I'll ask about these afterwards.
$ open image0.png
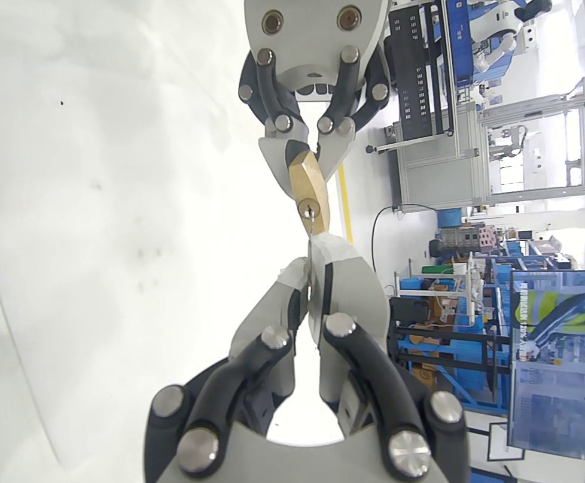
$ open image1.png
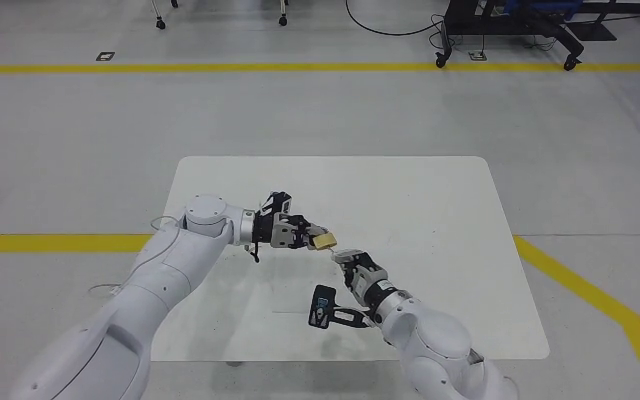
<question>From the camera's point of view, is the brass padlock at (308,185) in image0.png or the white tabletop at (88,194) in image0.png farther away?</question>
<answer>white tabletop</answer>
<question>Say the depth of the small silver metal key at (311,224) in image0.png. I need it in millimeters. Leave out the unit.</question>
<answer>148</answer>
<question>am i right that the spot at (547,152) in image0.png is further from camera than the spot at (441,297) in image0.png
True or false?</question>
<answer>False.</answer>
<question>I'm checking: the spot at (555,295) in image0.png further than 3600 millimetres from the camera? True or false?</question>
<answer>False.</answer>
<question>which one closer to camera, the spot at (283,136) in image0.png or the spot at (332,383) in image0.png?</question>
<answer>spot at (332,383) in image0.png</answer>
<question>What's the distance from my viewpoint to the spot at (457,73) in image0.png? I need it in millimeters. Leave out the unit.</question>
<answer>2095</answer>
